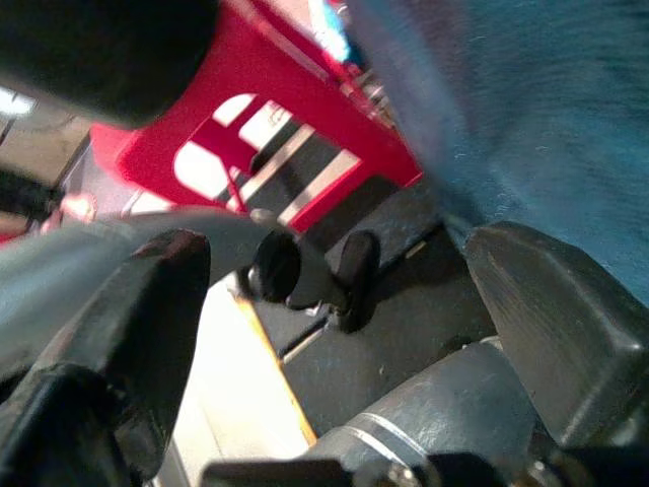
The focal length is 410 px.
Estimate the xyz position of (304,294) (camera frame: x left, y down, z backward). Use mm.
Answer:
(27, 72, -556)

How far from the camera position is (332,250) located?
80.7cm

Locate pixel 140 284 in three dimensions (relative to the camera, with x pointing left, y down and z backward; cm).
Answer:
(3.1, 0.7, -6.9)

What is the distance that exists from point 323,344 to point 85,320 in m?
0.755

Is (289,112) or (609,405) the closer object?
(609,405)

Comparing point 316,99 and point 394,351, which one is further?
point 394,351

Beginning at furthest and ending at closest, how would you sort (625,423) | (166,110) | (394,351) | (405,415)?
(394,351) > (166,110) > (405,415) > (625,423)

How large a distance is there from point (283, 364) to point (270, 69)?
589 mm

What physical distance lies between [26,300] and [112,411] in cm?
21.6

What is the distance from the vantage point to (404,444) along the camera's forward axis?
0.613 feet

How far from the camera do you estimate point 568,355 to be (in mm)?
69

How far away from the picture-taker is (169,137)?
1.489ft

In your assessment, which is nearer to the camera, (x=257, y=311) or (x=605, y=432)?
(x=605, y=432)

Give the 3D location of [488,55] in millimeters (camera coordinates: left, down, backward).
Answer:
(-62, -71, -155)

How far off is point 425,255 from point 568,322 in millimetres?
669

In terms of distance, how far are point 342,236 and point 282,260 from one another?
0.374 m

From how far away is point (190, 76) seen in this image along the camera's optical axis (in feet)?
1.300

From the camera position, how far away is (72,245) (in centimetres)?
25.9

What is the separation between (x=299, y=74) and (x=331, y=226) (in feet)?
1.260

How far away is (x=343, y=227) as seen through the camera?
0.804 m

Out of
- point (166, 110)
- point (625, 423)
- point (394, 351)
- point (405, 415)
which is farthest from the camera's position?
point (394, 351)

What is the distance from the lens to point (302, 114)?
509 mm

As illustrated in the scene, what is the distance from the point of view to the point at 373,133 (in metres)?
0.619
